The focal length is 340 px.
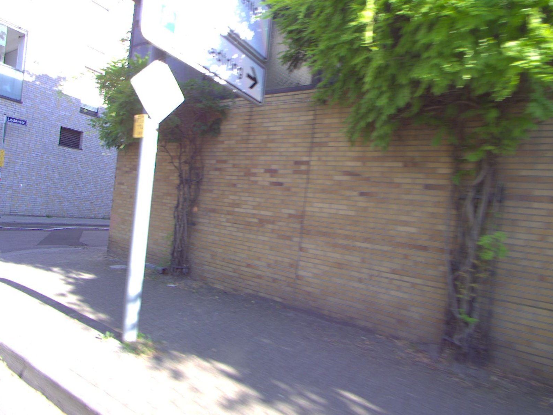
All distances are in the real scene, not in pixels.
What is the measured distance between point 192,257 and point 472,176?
164 inches

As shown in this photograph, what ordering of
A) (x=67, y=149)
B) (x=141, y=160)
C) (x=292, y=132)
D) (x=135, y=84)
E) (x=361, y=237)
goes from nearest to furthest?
1. (x=135, y=84)
2. (x=361, y=237)
3. (x=292, y=132)
4. (x=141, y=160)
5. (x=67, y=149)

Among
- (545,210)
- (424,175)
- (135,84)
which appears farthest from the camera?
(424,175)

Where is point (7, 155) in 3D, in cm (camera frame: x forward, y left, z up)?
(1288, 1042, 192)

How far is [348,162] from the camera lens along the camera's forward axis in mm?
4351

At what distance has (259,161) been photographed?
508 centimetres

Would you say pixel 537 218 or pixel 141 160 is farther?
pixel 141 160

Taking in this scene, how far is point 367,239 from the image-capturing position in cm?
412

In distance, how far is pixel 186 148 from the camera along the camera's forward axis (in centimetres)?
591

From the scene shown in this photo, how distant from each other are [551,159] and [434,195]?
1.03 m

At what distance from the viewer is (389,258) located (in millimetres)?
3987

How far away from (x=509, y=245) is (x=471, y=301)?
0.67 meters

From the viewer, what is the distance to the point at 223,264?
207 inches

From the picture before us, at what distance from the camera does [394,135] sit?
13.3 ft

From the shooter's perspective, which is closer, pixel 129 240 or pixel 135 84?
pixel 135 84

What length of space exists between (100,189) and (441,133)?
16105 millimetres

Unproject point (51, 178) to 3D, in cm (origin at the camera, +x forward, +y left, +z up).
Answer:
(1423, 958, 120)

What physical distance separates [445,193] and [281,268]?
87.7 inches

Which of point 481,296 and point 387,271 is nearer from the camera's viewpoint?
point 481,296

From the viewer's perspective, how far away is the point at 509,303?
3.37 metres

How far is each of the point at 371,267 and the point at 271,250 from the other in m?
1.43

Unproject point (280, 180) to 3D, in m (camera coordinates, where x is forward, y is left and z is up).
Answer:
(4.86, -0.05, 0.37)

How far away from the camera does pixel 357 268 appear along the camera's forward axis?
417 centimetres
